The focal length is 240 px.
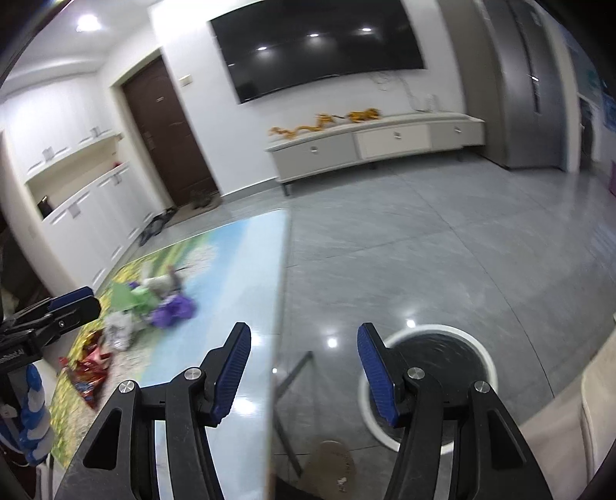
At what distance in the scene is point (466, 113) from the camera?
1.456 metres

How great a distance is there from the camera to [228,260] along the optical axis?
1.341 feet

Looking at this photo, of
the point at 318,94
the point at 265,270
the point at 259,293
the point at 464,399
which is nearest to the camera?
the point at 464,399

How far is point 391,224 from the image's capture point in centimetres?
114.8

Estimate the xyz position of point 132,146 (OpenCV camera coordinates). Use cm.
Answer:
(-202.7, -142.9, 196.7)

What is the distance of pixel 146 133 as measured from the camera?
2.079 metres

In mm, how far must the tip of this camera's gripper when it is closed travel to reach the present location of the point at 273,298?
179

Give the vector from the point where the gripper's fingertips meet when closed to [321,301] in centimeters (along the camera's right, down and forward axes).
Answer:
(6.4, 9.4, 77.3)

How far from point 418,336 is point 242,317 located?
0.332 meters

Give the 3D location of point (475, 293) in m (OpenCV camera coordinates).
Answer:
(0.623, 0.094, 0.696)

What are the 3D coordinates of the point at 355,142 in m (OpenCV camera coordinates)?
(0.371, -0.915, 1.530)

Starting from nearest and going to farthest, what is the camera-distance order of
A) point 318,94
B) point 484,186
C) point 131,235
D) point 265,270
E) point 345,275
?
point 265,270
point 345,275
point 484,186
point 318,94
point 131,235

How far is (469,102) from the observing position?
1.341m

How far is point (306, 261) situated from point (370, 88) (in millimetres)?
1549

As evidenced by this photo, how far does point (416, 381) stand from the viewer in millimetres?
70

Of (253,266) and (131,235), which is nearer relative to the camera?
(253,266)

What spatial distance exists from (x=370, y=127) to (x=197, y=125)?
1.433 metres

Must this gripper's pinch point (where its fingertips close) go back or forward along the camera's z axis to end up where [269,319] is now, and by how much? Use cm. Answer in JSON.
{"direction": "forward", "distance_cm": 14.9}

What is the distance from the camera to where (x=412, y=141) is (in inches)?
59.03

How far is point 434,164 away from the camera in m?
1.615

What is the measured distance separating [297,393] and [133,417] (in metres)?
0.680

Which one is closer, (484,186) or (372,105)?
(484,186)

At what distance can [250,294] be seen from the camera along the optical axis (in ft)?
1.058

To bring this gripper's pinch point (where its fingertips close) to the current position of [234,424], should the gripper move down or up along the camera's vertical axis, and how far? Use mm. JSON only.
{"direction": "down", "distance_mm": 116}

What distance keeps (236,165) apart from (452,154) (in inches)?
78.90

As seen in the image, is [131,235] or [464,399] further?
[131,235]

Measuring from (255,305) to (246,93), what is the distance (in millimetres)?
1833
